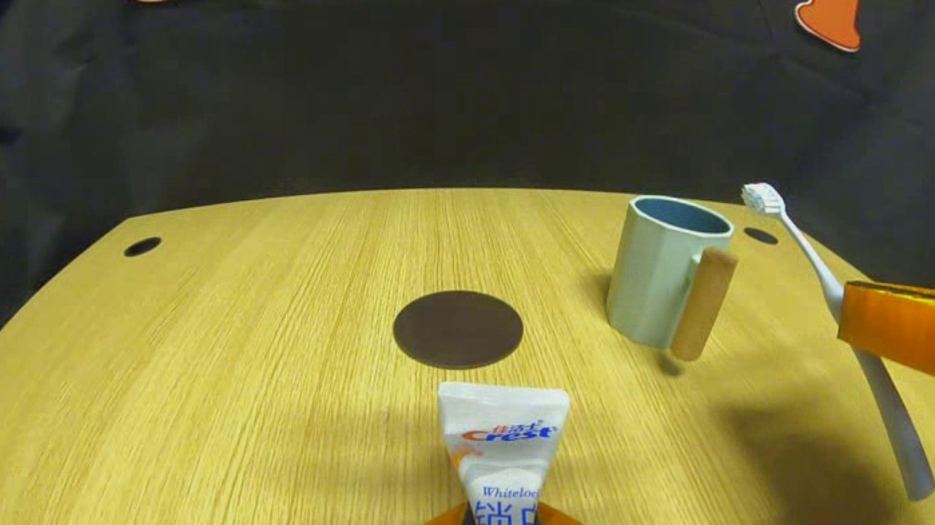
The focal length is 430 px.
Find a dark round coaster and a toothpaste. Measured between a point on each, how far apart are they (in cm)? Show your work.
Dark round coaster: pixel (460, 325), depth ≈ 30.5 cm
Toothpaste: pixel (501, 421), depth ≈ 14.1 cm
Offset across the image ≈ 4.7 cm
Depth offset = 30.5 - 14.1 = 16.4 cm
Total distance = sqrt(offset across the image^2 + depth offset^2) = sqrt(4.7^2 + 16.4^2) = 17.1 cm
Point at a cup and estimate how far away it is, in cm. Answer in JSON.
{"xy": [673, 271], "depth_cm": 24.4}
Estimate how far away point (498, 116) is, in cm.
45.1
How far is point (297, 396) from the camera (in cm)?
23.9
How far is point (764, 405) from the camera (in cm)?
25.4
